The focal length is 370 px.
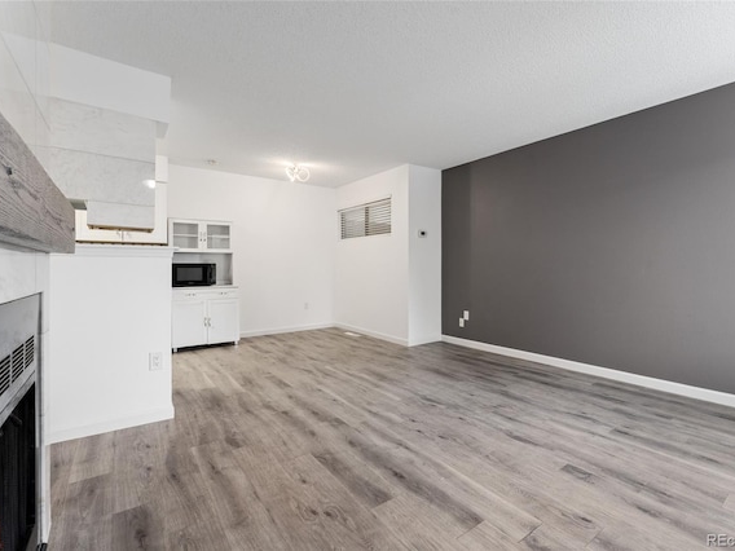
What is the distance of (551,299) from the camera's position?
4.12 meters

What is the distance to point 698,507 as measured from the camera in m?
1.68

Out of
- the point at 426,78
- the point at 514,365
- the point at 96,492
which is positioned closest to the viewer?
the point at 96,492

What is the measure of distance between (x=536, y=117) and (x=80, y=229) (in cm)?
500

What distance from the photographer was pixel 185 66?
267 cm

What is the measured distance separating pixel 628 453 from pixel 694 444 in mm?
496

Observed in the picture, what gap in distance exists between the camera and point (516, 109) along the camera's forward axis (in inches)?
132

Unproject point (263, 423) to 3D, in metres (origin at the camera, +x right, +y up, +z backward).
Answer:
(-0.74, -1.05, -2.65)

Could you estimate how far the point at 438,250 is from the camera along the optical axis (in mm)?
5517

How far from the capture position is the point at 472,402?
3.02 m

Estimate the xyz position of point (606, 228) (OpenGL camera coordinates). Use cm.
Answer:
(241, 48, -366)

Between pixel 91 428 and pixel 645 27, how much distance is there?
4331 millimetres

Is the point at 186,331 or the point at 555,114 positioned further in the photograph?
the point at 186,331

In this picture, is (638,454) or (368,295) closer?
(638,454)

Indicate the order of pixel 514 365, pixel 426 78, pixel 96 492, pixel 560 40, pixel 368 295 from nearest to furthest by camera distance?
pixel 96 492 < pixel 560 40 < pixel 426 78 < pixel 514 365 < pixel 368 295

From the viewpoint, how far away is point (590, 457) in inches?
84.5

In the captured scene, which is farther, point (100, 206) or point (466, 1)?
point (100, 206)

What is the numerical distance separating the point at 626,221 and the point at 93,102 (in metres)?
4.51

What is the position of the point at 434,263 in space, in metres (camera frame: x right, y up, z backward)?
(1.00, 0.18, -5.47)

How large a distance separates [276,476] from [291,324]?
4.43 metres

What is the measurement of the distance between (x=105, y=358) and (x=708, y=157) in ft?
16.0

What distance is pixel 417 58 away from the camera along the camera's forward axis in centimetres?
255

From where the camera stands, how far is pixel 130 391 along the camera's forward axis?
2.65 meters
